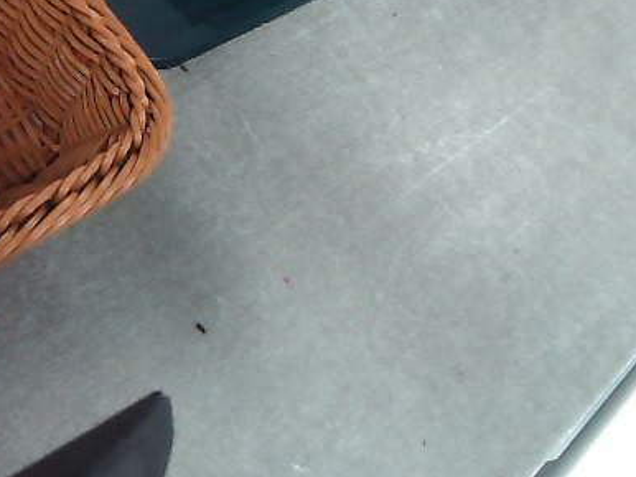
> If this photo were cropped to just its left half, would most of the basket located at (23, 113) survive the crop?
yes
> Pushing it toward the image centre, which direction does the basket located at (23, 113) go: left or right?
right
